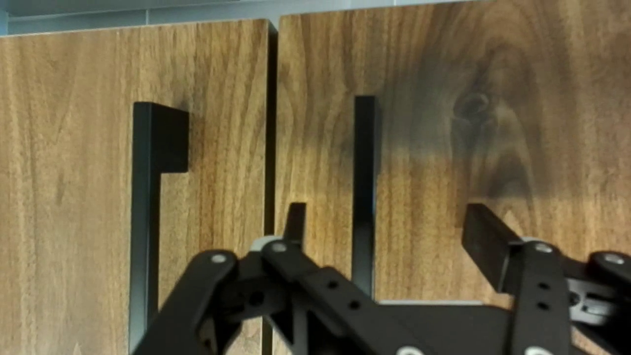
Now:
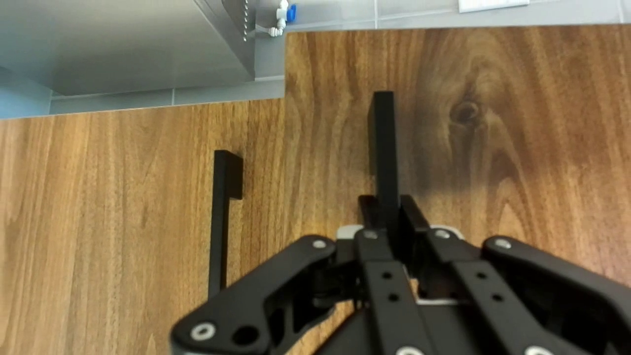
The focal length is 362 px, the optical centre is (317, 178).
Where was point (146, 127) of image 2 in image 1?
[56, 62]
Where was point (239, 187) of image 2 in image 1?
[184, 154]
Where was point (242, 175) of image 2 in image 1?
[188, 136]
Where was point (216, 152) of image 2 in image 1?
[137, 105]
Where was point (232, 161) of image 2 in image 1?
[167, 118]
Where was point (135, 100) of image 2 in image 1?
[104, 24]
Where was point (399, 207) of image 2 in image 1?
moved
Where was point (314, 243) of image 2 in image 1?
on the gripper
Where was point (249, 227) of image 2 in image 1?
[197, 210]
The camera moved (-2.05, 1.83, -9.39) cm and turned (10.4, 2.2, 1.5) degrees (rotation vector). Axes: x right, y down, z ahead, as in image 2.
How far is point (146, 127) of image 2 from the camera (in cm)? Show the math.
Same point in image 1: (56, 62)
Lens distortion: small
Corrected for the turn = (56, 62) rotated by (-10.4, -2.2, -1.5) degrees = (43, 136)
Shift in x = 43 - 146 = -103 px
Pixels from centre = 43 - 317 = -274 px
Depth = (focal length * move right - pixels from centre * move ahead) / shift = (362 * (-2.05) - (-274) * (-9.39)) / (-103) = (-742.1 - 2572.86) / (-103) = -3314.96 / (-103) = 32.2 cm
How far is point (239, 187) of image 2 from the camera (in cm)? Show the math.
Same point in image 1: (184, 154)
Lens distortion: small
Corrected for the turn = (184, 154) rotated by (-10.4, -2.2, -1.5) degrees = (167, 224)
Shift in x = 167 - 239 = -72 px
Pixels from centre = 167 - 317 = -150 px
Depth = (focal length * move right - pixels from centre * move ahead) / shift = (362 * (-2.05) - (-150) * (-9.39)) / (-72) = (-742.1 - 1408.5) / (-72) = -2150.6 / (-72) = 29.9 cm
